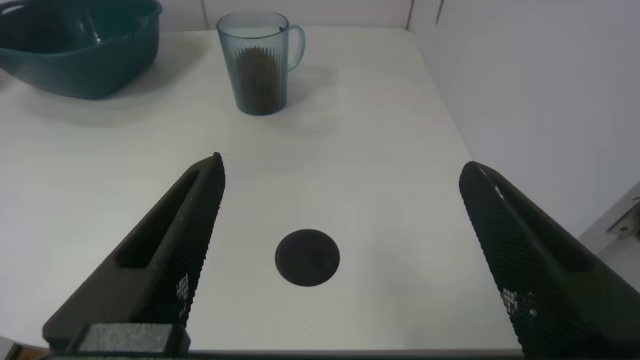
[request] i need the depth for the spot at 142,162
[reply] 37.0 centimetres.
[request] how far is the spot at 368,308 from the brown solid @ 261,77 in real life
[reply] 28.6 centimetres.
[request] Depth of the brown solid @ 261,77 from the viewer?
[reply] 39.3 centimetres.
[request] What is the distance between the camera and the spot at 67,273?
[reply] 27.6 centimetres.
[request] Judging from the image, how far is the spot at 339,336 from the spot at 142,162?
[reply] 28.6 centimetres.
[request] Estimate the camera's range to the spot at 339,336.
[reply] 24.8 centimetres.
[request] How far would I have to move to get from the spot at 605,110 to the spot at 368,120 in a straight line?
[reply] 25.2 centimetres.
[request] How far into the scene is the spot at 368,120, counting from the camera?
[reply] 43.6 centimetres.
